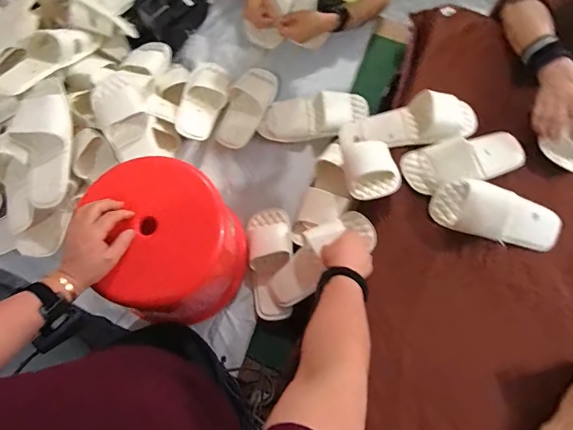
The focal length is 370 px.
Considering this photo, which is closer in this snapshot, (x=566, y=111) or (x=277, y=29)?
(x=566, y=111)

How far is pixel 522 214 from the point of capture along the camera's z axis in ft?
2.335

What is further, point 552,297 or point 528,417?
point 552,297

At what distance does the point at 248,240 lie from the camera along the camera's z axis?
2.589ft

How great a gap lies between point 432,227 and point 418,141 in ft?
0.581

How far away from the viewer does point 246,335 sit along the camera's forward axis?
0.769 meters

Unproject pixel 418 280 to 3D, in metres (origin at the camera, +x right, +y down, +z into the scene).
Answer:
(0.245, 0.123, 0.725)

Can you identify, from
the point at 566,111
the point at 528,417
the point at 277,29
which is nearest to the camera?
the point at 528,417

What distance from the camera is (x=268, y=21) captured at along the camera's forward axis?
902 millimetres

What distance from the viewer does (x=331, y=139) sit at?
88.8 centimetres

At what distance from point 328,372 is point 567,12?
38.79 inches

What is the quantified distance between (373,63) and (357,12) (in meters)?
0.146

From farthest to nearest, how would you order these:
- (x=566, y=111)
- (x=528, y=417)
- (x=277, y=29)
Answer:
(x=277, y=29) > (x=566, y=111) > (x=528, y=417)

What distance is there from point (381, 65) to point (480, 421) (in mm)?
792

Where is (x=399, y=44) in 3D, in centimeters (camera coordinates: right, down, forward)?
(28.4, -43.5, 98.2)

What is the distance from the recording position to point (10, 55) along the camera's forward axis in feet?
2.599

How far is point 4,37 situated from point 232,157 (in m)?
0.578

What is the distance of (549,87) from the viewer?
76.3 centimetres

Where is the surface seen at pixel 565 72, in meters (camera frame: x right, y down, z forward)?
(0.518, -0.267, 0.750)

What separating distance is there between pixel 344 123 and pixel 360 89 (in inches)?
5.47

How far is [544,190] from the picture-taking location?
818mm

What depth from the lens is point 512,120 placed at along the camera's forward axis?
865 mm
